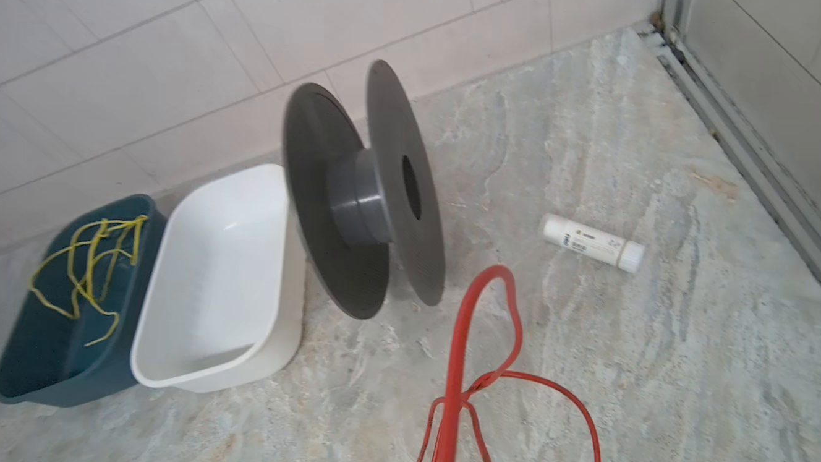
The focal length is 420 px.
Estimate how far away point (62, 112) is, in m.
0.57
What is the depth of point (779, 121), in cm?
43.0
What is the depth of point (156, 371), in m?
0.42
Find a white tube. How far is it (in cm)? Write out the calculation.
Location: (575, 237)
Endpoints: (541, 222), (642, 260)
Apparent span = sqrt((642 - 541)**2 + (260 - 222)**2) = 108 px
Actual span ~ 9.5 cm
Distance from the camera = focal length * actual span / apparent span = 420 * 9.5 / 108 = 36.9 cm
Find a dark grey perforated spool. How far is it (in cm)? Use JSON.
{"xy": [361, 193], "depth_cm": 31.5}
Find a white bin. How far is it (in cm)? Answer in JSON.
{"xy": [217, 337], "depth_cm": 47.8}
